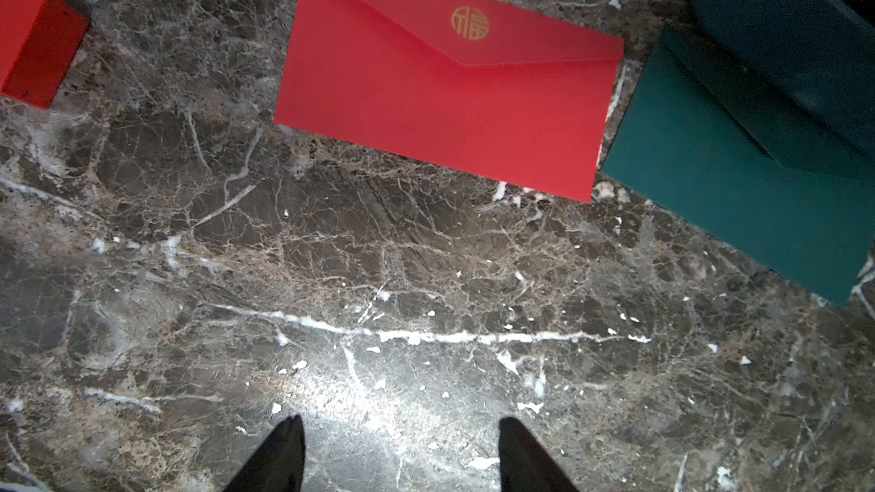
Prompt: If a pointer landed on the red envelope at (x=433, y=73) when it was meant for the small red block at (x=18, y=40), which direction would correct it, left or right?
Response: left

Prompt: In which direction, rightward or leftward from the camera, would a sideways sweep of the small red block at (x=18, y=40) bring it into contact with the red envelope at (x=433, y=73)?
Response: rightward

Prompt: Suppose the planner flips the frame vertically. Which side, right or left, holds the green envelope at (x=727, y=155)?
Response: right

Prompt: To bring the green envelope at (x=727, y=155) within the gripper's grasp, should the gripper travel toward the camera image's right side?
Response: yes

